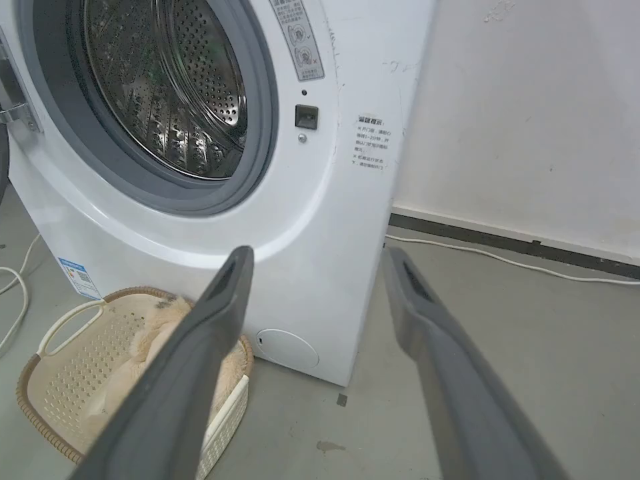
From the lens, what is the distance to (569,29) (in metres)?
0.610

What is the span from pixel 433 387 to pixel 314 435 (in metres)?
0.551

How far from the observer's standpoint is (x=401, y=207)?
943 mm

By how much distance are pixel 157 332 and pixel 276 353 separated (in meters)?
0.198

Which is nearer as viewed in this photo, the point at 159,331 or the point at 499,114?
the point at 159,331

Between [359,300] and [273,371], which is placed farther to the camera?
[273,371]

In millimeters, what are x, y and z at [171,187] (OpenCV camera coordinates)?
(-224, -79, 482)

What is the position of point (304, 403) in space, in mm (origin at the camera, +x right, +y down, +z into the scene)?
(-29, 290, 581)

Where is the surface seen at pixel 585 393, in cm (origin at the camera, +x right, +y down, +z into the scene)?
(50.2, 29.1, 61.7)

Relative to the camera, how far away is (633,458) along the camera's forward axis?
52.9cm

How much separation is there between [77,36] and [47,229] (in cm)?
34.0

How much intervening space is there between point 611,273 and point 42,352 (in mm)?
1225

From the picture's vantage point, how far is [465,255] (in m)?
0.899

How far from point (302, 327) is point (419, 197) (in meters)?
0.569

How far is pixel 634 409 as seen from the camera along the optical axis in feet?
1.950

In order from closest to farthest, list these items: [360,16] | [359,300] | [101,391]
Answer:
[360,16] → [359,300] → [101,391]

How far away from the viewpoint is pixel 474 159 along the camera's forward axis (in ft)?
2.639

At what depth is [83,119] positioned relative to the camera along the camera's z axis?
441 mm

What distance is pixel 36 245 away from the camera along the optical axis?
0.850m

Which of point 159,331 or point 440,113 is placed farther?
point 440,113

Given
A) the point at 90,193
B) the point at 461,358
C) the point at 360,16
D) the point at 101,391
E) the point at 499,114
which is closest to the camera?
the point at 461,358

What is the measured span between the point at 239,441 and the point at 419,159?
2.412 ft

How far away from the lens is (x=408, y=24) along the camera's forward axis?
0.234 metres
